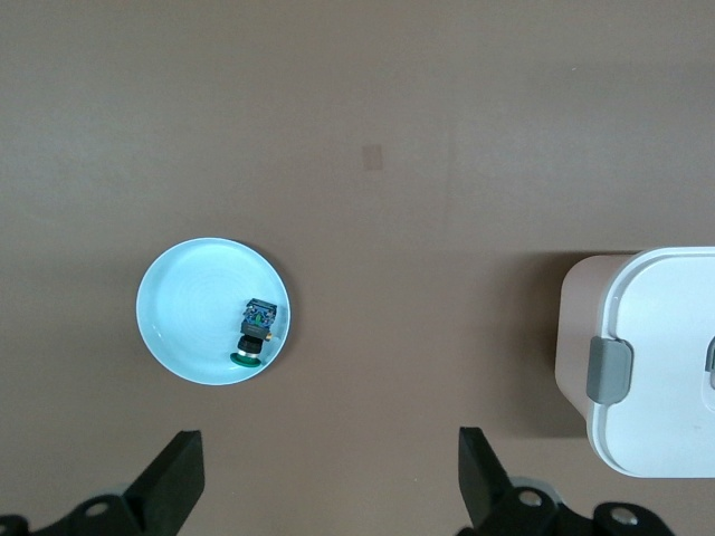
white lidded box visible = Yes
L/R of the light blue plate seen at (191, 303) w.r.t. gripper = Left
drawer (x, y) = Not visible
